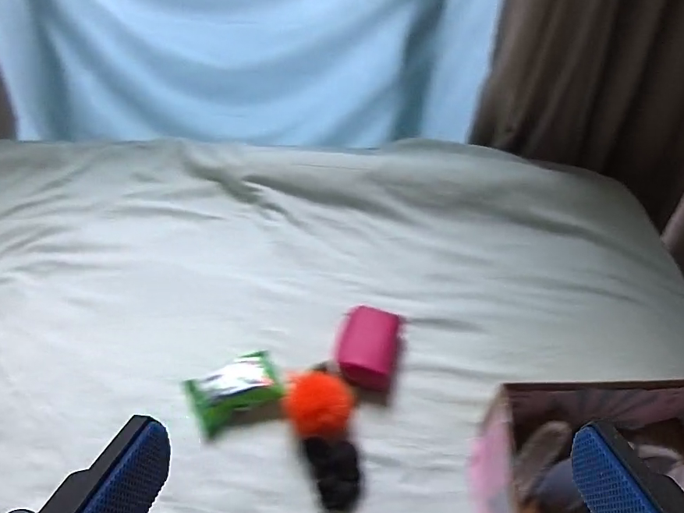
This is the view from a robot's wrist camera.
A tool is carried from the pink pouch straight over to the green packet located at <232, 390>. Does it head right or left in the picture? left
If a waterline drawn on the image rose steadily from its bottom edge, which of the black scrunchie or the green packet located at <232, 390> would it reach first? the black scrunchie
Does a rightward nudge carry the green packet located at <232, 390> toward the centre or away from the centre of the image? toward the centre
